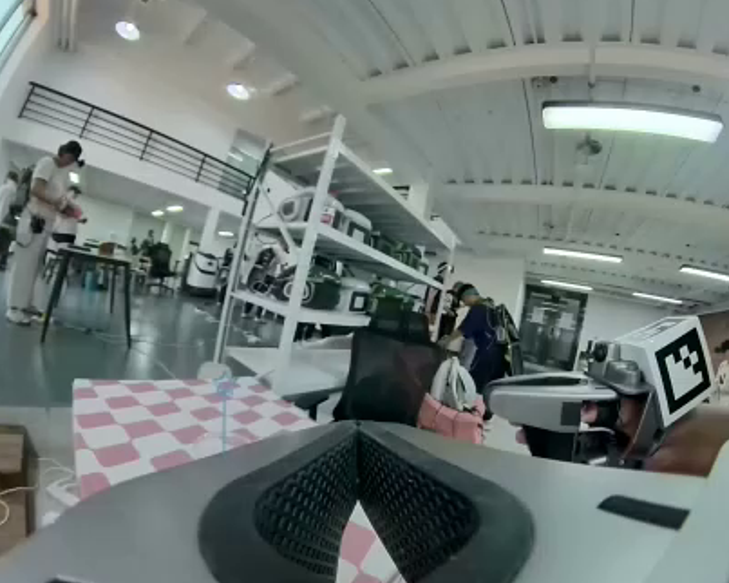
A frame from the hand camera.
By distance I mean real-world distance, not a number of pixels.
| spatial distance pixel [511, 124] to pixel [398, 330] | 6.9 feet |
| pixel [420, 127] depth (from camera) | 8.0 feet |
| camera range to pixel [511, 124] | 6.7 feet |
| pixel [480, 145] or pixel [498, 185] in front | pixel [480, 145] |
